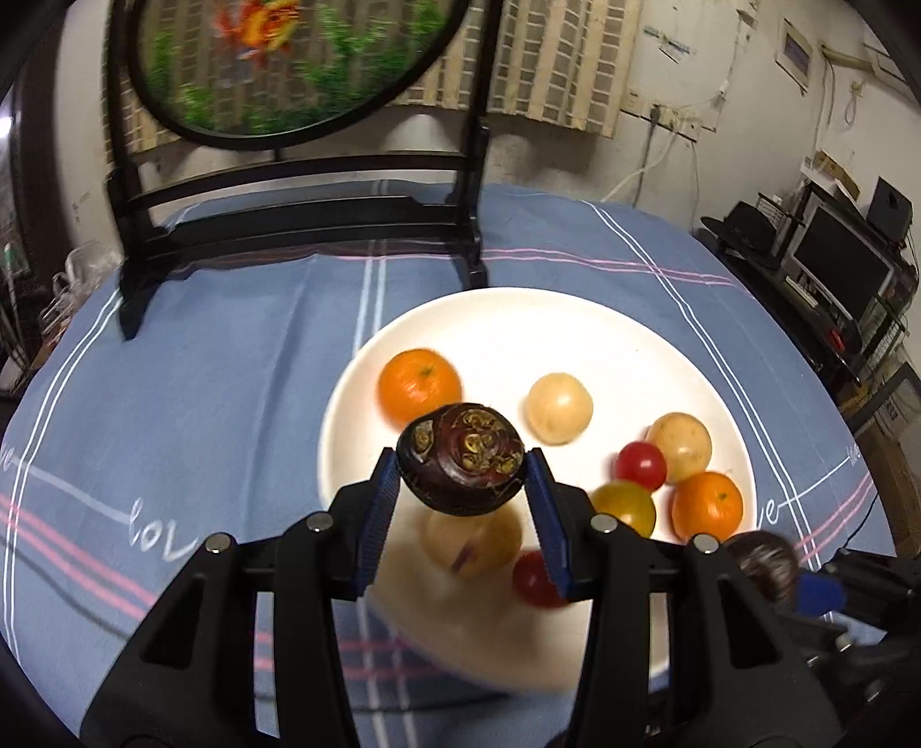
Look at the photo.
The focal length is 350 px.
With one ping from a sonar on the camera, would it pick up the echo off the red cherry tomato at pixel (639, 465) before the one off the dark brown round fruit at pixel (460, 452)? no
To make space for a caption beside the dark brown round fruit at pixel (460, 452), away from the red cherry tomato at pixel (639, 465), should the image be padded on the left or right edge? left
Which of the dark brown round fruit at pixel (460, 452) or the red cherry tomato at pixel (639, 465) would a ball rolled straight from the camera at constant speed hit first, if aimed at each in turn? the dark brown round fruit
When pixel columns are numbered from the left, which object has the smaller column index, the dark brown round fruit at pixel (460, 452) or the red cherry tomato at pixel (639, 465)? the dark brown round fruit
